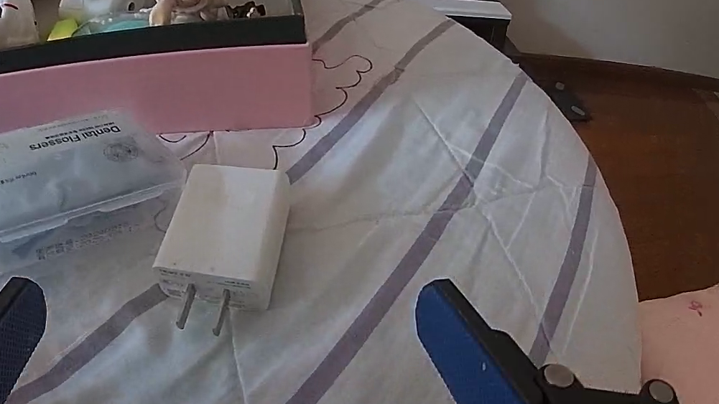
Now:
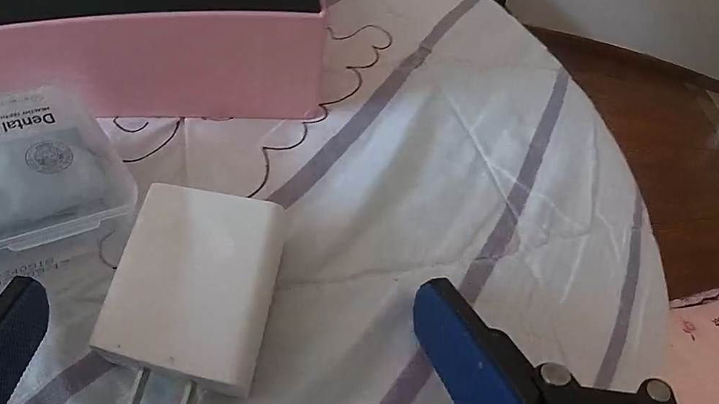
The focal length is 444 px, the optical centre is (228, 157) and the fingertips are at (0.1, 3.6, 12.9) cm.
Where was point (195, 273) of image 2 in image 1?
[227, 215]
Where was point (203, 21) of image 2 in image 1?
[222, 55]
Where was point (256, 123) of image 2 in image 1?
[267, 131]
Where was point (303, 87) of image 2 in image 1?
[300, 102]
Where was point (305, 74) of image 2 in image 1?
[301, 92]
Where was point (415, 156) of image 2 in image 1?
[388, 143]
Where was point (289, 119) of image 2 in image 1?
[292, 127]
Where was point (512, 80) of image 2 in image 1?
[472, 86]
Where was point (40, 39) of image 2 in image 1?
[93, 74]
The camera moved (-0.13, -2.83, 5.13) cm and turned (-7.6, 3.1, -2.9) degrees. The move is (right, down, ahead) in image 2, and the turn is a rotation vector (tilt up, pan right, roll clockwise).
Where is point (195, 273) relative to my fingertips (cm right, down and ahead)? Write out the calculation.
Match in image 1: (227, 215)
Lens distortion: small
Without the rotation = (227, 215) rotated by (7.6, -3.1, 2.9) degrees = (202, 155)
Shift in y = 155 - 273 = -118 px
Pixels from centre = 155 - 157 = -2 px
Depth = (focal length × move down - pixels from centre × move ahead) / shift = (444 × (-2.83) - (-2) × 5.13) / (-118) = (-1256.52 - (-10.26)) / (-118) = -1246.26 / (-118) = 10.6 cm
Right of the camera = (x - centre x) × depth / focal length = (195 - 228) × 10.6 / 444 = -0.8 cm
Down from the camera = (y - centre y) × depth / focal length = (273 - 157) × 10.6 / 444 = 2.8 cm
Offset = (right, down, depth) - fingertips = (-0.8, 2.8, 10.6) - (0.1, 3.6, 12.9) = (-0.9, -0.8, -2.3) cm
Between the fingers? maybe
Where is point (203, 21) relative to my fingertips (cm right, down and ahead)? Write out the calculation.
Match in image 1: (222, 55)
Lens distortion: small
Without the rotation = (222, 55) rotated by (7.6, -3.1, 2.9) degrees = (204, -10)
Shift in y = -10 - 21 = -31 px
Pixels from centre = -10 - 157 = -167 px
Depth = (focal length × move down - pixels from centre × move ahead) / shift = (444 × (-2.83) - (-167) × 5.13) / (-31) = (-1256.52 - (-856.71)) / (-31) = -399.81 / (-31) = 12.9 cm
Right of the camera = (x - centre x) × depth / focal length = (203 - 228) × 12.9 / 444 = -0.7 cm
Down from the camera = (y - centre y) × depth / focal length = (21 - 157) × 12.9 / 444 = -4.0 cm
Offset = (right, down, depth) - fingertips = (-0.7, -4.0, 12.9) - (0.1, 3.6, 12.9) = (-0.8, -7.6, 0.0) cm
Between the fingers? no
